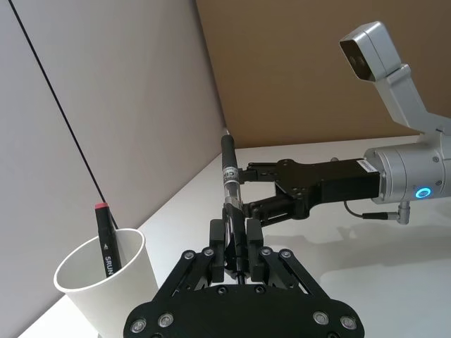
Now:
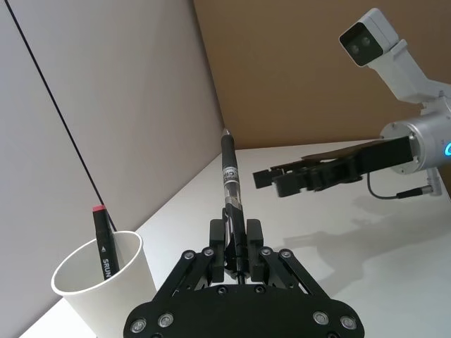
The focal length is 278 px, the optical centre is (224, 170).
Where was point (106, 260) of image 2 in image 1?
[108, 257]
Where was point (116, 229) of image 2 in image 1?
[118, 227]
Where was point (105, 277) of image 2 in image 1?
[107, 275]
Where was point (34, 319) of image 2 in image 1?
[37, 316]
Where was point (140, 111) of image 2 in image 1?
[142, 110]
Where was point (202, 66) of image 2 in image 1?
[204, 65]
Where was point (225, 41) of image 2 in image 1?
[226, 39]
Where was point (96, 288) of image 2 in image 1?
[98, 285]
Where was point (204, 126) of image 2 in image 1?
[206, 125]
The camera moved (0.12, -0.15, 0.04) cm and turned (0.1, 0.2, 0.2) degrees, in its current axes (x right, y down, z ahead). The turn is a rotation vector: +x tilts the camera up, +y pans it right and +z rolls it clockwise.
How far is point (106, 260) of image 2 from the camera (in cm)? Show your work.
Match in image 1: (108, 257)
Lens distortion: small
Corrected for the turn = (108, 257) rotated by (-0.1, -0.2, -0.2) degrees = (107, 258)
Shift in y = 258 - 260 = -2 px, too small to triangulate
Estimated depth ≈ 29.0 cm
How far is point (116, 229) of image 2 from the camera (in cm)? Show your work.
Match in image 1: (118, 227)
Lens distortion: small
Corrected for the turn = (118, 227) rotated by (-0.1, -0.2, -0.2) degrees = (117, 228)
Shift in x = 117 - 116 = 1 px, too small to triangulate
Estimated depth ≈ 50.6 cm
